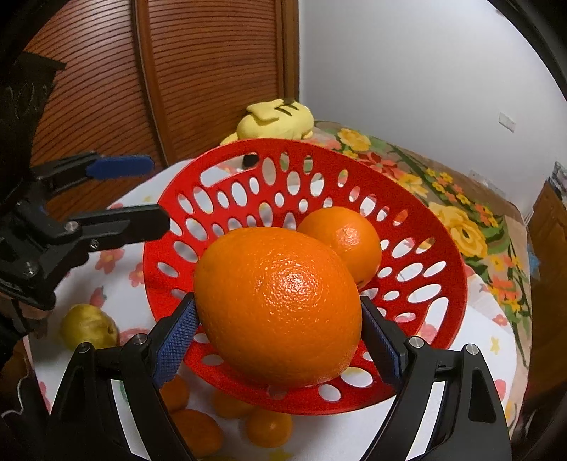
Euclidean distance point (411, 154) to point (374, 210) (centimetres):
108.8
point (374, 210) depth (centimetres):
21.1
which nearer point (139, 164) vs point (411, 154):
point (139, 164)
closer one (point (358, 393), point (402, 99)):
point (358, 393)
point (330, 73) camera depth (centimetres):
152.4
